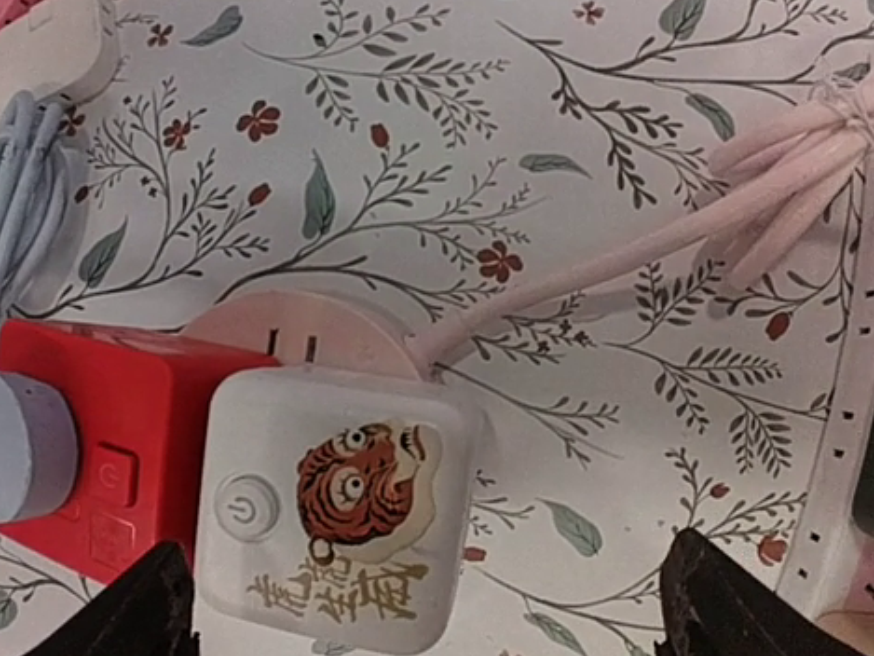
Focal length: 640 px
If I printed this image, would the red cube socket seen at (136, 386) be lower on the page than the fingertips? no
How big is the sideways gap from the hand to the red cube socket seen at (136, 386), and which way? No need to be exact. left 63 millimetres
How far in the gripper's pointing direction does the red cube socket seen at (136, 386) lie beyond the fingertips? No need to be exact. about 42 millimetres
